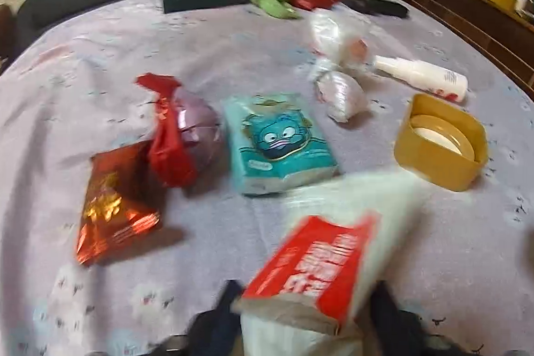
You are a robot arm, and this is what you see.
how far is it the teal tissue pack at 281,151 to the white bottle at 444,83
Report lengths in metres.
0.195 m
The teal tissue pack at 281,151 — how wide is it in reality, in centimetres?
5.5 cm
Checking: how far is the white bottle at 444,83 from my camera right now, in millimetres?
242 mm
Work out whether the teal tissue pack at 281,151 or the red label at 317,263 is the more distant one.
the teal tissue pack
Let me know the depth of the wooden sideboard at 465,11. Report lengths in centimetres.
69.0 cm
